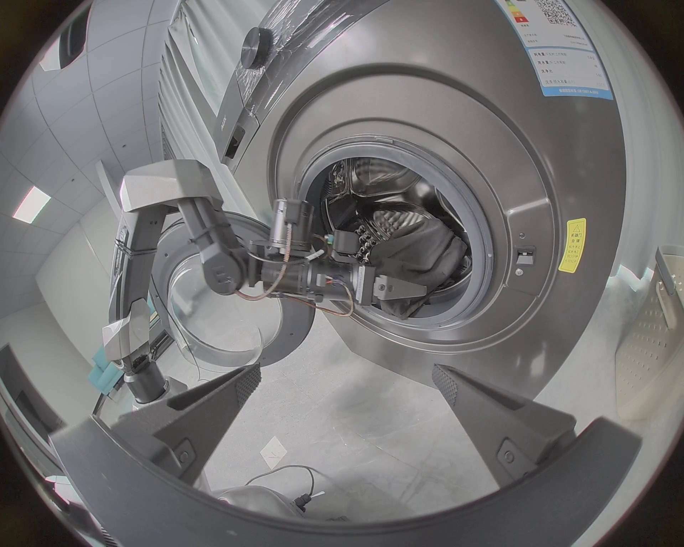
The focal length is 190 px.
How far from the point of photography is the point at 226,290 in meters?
0.209

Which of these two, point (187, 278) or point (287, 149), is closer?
point (287, 149)

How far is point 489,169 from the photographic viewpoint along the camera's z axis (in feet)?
0.383

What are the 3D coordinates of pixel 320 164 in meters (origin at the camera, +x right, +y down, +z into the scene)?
(-0.029, -0.141, 0.217)

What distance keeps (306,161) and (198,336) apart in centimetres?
50.9

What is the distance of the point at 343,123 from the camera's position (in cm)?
16.7

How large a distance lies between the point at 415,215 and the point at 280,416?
2.766ft

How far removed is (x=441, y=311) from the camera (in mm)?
283

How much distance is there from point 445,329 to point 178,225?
55.7 centimetres

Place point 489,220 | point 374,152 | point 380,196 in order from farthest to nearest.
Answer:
1. point 380,196
2. point 374,152
3. point 489,220

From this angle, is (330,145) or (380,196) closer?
(330,145)

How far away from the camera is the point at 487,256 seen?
16.2 cm

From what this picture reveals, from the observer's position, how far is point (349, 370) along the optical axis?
64.9 cm

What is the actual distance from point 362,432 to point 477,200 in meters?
0.617

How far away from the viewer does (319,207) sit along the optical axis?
33.9cm

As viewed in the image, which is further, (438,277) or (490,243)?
(438,277)

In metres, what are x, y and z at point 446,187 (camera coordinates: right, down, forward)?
(0.096, -0.080, 0.148)

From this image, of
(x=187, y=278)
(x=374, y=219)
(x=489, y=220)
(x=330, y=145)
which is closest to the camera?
(x=489, y=220)

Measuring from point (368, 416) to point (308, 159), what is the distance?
656 millimetres

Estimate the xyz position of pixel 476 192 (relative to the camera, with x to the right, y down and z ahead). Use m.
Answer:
(0.121, -0.073, 0.137)

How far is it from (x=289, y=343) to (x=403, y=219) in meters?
0.477

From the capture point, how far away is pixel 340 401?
1.821 ft

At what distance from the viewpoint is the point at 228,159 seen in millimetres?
330
